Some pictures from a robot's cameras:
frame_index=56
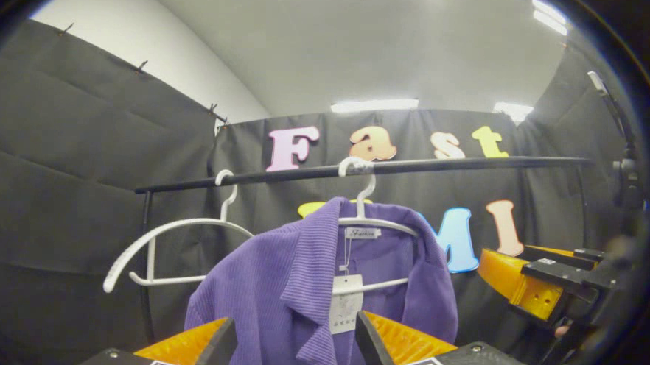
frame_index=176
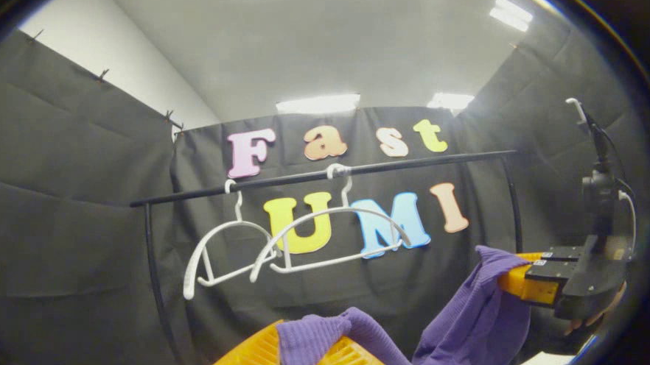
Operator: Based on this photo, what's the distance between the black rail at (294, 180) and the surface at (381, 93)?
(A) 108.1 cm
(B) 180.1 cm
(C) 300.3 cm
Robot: (C) 300.3 cm
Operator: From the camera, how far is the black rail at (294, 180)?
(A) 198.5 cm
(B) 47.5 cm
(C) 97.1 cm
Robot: (B) 47.5 cm
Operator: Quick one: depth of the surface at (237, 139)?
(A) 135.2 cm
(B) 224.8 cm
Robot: (A) 135.2 cm
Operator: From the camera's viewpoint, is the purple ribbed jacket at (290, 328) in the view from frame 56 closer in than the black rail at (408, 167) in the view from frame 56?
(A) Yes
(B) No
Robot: (A) Yes
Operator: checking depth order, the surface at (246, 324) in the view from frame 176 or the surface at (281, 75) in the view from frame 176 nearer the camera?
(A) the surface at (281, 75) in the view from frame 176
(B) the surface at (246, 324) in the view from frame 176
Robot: (B) the surface at (246, 324) in the view from frame 176
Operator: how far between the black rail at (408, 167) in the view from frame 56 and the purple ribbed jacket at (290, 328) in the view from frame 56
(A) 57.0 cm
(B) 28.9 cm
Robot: (B) 28.9 cm
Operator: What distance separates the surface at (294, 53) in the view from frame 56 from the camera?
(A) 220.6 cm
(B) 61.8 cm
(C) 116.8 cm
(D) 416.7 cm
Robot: (A) 220.6 cm
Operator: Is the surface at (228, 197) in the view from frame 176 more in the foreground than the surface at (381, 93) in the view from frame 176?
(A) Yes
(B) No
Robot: (A) Yes
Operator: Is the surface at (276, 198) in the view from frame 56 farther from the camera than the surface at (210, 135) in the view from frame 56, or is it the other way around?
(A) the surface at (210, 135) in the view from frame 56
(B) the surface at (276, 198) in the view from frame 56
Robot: (A) the surface at (210, 135) in the view from frame 56
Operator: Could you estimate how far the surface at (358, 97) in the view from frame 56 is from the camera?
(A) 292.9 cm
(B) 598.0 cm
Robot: (A) 292.9 cm
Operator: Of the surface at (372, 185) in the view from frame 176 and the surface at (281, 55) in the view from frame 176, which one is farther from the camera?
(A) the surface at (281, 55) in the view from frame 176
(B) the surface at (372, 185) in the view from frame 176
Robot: (A) the surface at (281, 55) in the view from frame 176
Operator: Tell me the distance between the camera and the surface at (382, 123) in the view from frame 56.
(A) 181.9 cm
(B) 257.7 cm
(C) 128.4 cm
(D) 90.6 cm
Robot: (C) 128.4 cm
